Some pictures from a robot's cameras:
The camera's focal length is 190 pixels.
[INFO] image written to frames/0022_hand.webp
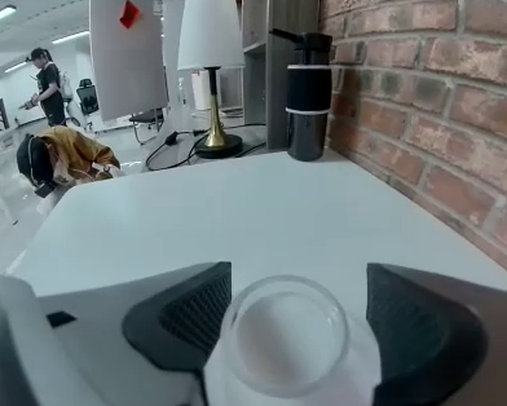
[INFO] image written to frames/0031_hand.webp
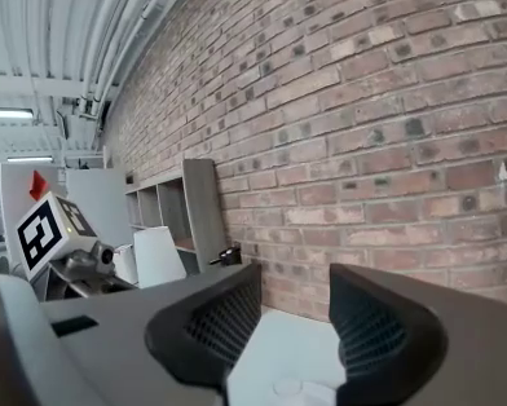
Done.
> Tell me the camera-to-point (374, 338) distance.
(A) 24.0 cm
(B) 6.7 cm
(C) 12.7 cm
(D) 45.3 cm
B
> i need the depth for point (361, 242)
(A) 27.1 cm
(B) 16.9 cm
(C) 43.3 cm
C
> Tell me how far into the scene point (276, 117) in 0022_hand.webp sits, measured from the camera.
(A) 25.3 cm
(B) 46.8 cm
B
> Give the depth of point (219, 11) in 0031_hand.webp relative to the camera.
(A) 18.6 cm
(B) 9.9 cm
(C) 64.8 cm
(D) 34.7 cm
C
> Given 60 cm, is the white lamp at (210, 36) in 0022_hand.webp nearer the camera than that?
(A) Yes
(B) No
A
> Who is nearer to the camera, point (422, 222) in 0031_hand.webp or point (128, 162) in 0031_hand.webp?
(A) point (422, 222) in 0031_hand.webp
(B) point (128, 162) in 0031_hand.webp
A
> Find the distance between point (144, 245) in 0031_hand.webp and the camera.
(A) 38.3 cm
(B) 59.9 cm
B
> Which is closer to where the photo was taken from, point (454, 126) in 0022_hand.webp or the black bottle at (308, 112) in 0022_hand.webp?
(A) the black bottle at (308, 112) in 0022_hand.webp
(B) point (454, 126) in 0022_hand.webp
B
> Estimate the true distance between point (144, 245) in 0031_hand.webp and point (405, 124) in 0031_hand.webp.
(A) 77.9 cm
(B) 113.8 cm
A
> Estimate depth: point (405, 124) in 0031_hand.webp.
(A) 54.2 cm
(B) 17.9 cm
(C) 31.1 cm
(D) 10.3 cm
C
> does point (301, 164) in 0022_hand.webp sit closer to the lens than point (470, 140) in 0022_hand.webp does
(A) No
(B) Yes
A
